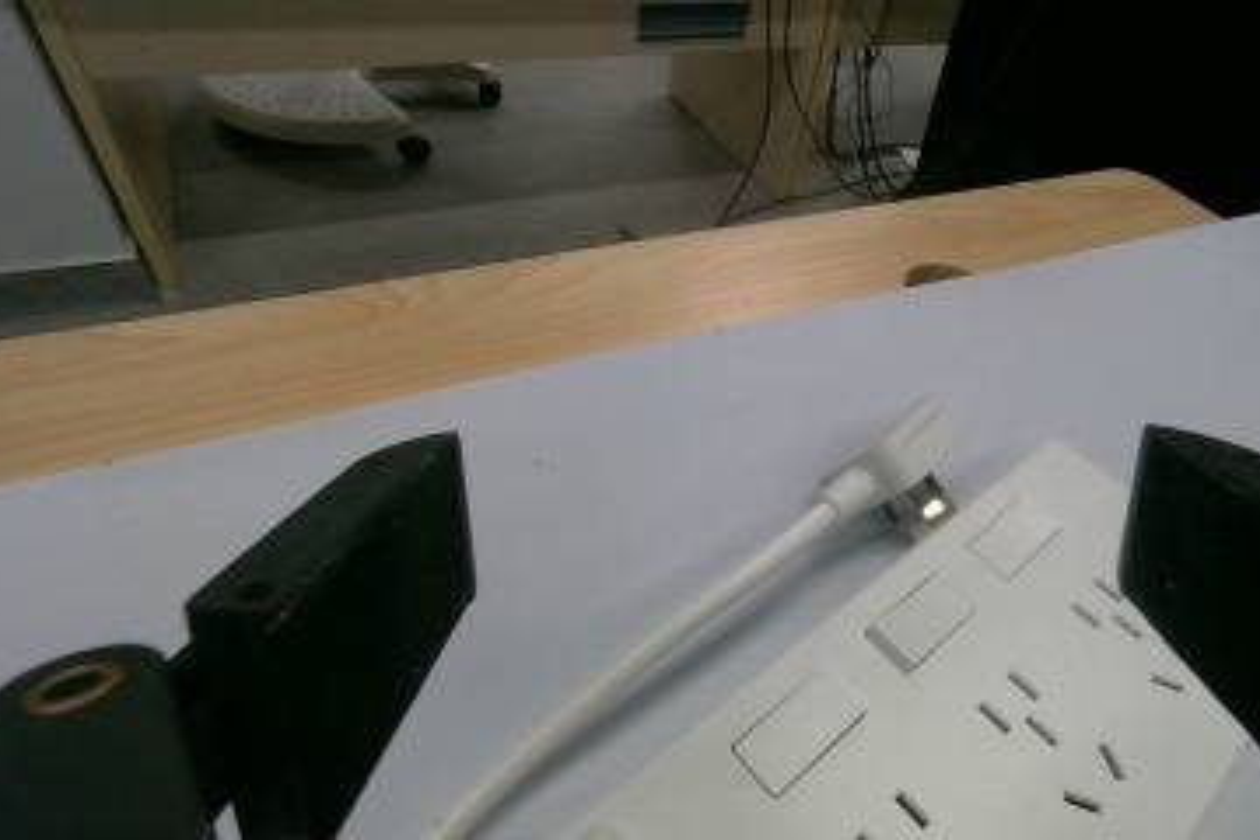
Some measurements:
The switch at 922,621 lies at roughly 18.7 centimeters from the camera.
The switch at 922,621 is roughly 1.3 centimeters across.
A straight line from the switch at 922,621 to the power strip at 985,708 would be 2.4 centimeters long.
Relative to the camera, the power strip sits at a depth of 17.4 centimeters.
